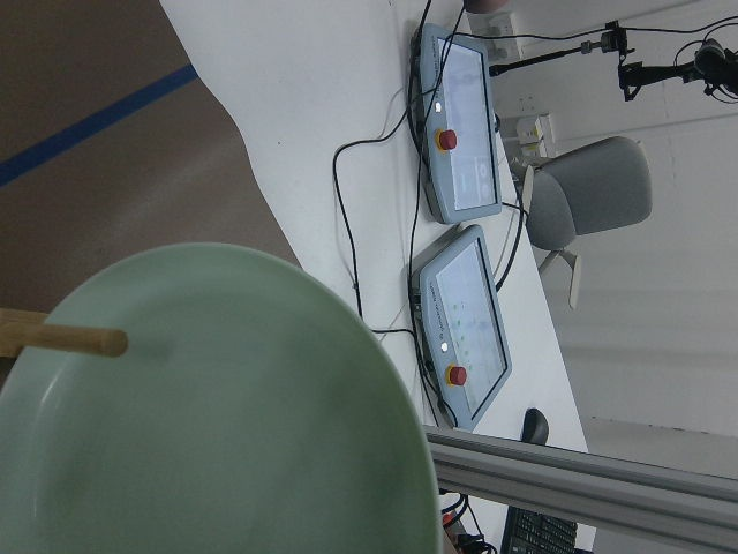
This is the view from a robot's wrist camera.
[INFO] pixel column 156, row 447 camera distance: 20.6cm
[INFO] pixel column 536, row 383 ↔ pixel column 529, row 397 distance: 5.0cm
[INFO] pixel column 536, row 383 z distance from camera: 121.4cm
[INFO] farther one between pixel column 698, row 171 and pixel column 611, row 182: Pixel column 698, row 171
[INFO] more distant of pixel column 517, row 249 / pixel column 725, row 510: Pixel column 517, row 249
